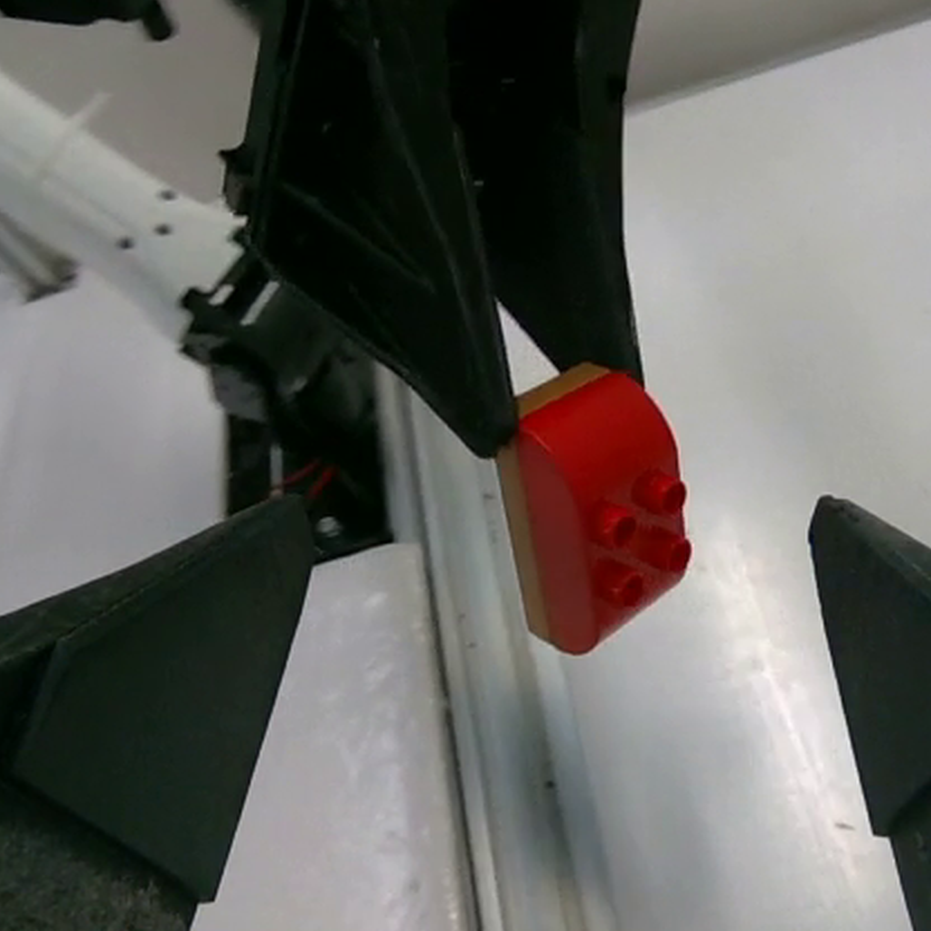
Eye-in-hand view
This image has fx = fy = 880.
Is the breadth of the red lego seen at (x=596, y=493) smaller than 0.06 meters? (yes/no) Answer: yes
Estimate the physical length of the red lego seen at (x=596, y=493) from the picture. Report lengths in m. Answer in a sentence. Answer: Lengthwise, the red lego seen at (x=596, y=493) comes in at around 0.059 meters.
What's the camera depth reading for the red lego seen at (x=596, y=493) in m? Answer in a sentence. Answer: From the viewpoint of this photo, the red lego seen at (x=596, y=493) is 0.188 meters away.
